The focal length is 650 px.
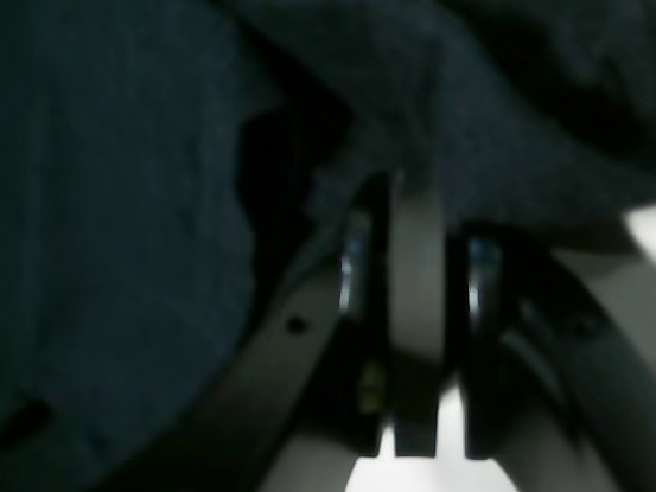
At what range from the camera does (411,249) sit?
0.310 ft

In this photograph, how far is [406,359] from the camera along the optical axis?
93mm

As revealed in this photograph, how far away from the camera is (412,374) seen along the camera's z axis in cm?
9.3

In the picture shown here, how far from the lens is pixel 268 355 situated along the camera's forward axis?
0.266 ft

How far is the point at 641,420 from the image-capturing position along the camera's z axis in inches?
2.48

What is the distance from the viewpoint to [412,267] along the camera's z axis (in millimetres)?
93
